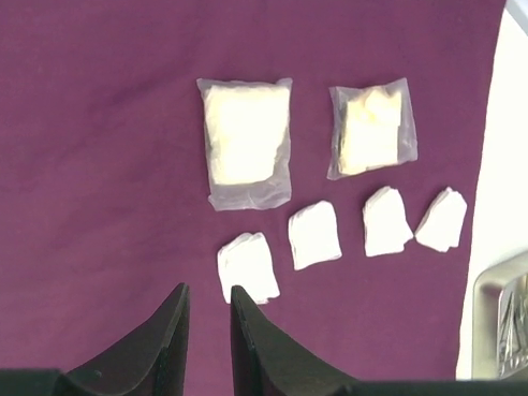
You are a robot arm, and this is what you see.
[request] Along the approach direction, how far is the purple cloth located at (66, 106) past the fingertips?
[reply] 22.7cm
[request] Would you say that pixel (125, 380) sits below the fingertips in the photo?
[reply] yes
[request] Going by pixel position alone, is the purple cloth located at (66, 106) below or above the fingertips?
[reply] above
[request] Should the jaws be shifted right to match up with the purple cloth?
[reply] no
